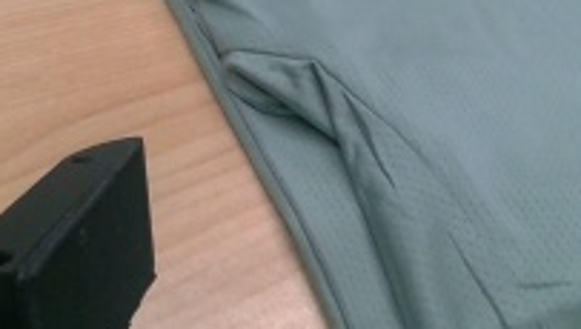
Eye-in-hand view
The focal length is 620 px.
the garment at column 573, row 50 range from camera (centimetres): 24
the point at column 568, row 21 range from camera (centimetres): 25
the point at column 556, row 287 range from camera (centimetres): 18
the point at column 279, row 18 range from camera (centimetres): 23
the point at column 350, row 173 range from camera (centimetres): 20
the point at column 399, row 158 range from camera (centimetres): 20
